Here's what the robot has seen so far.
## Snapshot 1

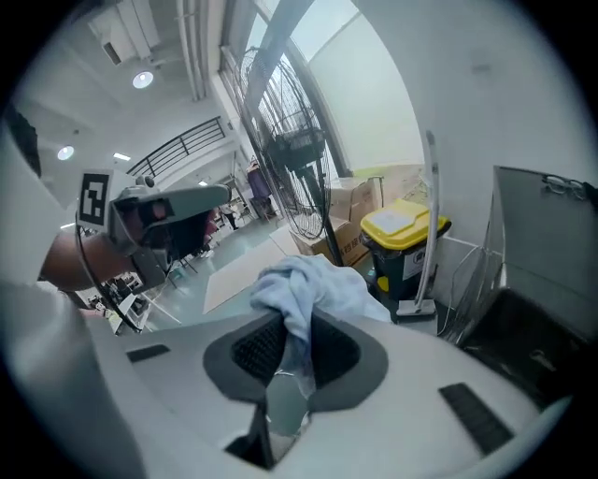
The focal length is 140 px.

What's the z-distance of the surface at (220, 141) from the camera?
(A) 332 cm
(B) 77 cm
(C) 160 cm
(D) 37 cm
(A) 332 cm
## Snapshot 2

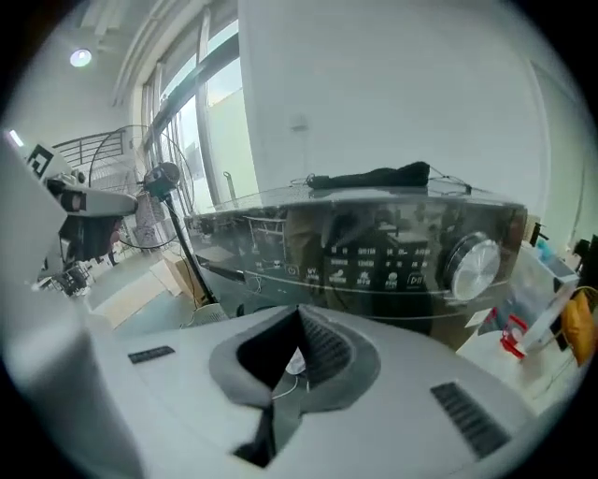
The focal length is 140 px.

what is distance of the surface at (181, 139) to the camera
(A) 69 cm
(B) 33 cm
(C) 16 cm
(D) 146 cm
(D) 146 cm
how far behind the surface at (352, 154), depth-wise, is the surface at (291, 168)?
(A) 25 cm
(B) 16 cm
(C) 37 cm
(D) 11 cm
(B) 16 cm
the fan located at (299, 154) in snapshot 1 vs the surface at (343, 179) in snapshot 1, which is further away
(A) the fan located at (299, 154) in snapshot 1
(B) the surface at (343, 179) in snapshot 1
(B) the surface at (343, 179) in snapshot 1
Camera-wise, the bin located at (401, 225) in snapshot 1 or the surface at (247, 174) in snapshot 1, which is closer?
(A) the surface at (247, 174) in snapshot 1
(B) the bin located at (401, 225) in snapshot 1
(B) the bin located at (401, 225) in snapshot 1
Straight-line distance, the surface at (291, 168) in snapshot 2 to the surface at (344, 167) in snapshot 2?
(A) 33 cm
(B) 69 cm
(A) 33 cm
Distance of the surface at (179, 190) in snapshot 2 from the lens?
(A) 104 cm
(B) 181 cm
(B) 181 cm
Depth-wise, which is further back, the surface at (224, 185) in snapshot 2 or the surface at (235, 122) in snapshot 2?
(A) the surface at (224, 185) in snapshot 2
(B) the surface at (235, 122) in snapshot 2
(A) the surface at (224, 185) in snapshot 2
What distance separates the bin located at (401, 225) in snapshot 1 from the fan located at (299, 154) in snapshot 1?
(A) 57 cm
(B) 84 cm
(A) 57 cm
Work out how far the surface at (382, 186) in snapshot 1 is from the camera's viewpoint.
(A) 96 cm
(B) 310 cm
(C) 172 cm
(A) 96 cm
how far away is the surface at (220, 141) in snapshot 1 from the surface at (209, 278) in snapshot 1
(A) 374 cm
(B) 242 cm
(A) 374 cm
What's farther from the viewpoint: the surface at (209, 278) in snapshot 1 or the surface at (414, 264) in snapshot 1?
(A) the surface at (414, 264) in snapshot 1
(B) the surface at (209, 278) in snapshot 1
(B) the surface at (209, 278) in snapshot 1
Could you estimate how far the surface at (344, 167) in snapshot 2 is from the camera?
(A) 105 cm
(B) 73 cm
(B) 73 cm
